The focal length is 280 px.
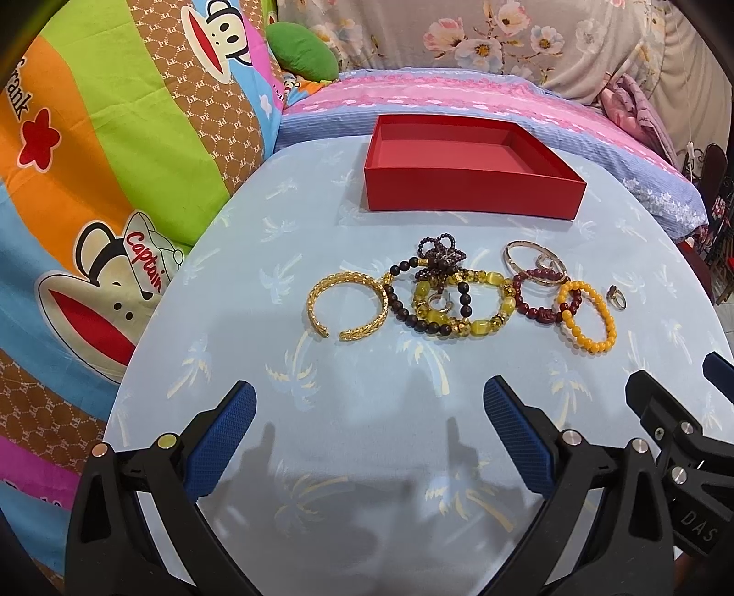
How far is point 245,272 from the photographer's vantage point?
0.24m

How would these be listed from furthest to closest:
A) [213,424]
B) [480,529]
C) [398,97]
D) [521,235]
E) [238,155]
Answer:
[398,97]
[238,155]
[521,235]
[480,529]
[213,424]

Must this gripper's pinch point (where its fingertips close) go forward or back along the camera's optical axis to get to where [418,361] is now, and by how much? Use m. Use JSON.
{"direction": "forward", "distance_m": 0.043}

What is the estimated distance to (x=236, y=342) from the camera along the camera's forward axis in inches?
7.62

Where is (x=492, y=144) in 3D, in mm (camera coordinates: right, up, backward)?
(218, 269, -406)

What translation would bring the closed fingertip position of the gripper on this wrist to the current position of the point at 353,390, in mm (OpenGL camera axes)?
(-8, -21, -34)

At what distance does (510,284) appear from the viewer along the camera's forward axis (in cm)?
19.8

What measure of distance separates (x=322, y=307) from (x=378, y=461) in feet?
0.38

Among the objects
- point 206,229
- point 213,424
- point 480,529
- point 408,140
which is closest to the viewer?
point 213,424

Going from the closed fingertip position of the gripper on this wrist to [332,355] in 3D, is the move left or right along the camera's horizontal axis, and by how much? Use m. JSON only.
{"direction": "left", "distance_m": 0.022}

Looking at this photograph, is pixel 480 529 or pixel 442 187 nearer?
pixel 480 529

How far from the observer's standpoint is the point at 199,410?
158mm

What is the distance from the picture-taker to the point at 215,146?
1.046 ft

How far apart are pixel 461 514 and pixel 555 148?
61.4cm

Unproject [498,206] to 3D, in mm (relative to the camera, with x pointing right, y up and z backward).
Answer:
(136, 95, -259)

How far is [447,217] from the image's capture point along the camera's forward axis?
0.27 metres

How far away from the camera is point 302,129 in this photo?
0.51 metres

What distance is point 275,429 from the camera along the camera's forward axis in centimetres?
15.0

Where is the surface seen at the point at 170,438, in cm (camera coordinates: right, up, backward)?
(-6.0, -4.3, -6.3)

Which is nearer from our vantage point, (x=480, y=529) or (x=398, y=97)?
(x=480, y=529)

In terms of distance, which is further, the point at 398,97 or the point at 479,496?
the point at 398,97

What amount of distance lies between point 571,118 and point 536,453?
0.93m

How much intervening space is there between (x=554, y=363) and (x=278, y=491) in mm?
191

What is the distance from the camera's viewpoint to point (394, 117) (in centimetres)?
39.5

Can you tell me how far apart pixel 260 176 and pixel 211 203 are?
95 millimetres

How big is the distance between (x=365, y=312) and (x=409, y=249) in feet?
0.25

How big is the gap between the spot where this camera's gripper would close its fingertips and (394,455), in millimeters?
54
